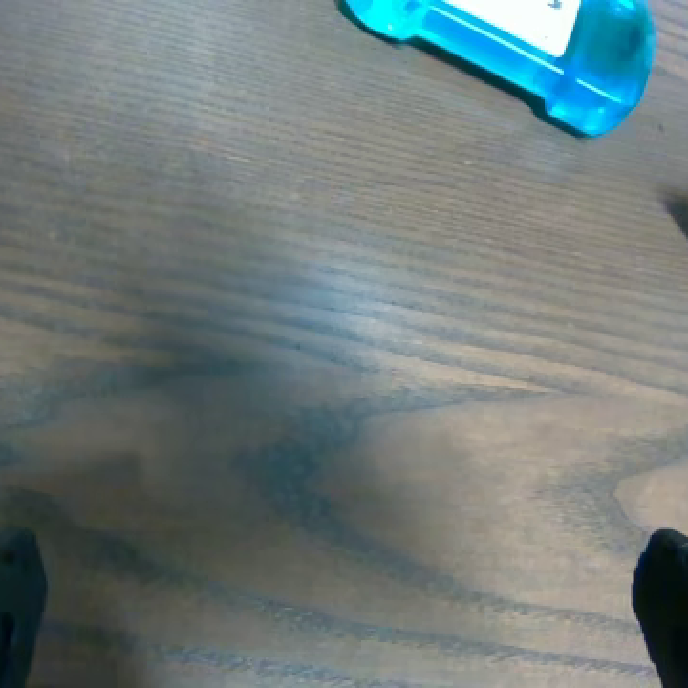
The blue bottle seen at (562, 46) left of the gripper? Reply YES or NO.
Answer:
NO
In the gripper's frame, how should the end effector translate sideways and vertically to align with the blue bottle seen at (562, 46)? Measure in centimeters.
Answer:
In the gripper's frame, pointing the fingers straight at the blue bottle seen at (562, 46) calls for a shift of 9.3 cm right and 7.1 cm up.
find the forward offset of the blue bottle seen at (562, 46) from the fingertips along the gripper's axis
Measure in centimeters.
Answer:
The forward distance from the fingertips along the tool axis to the blue bottle seen at (562, 46) is 20.7 cm.
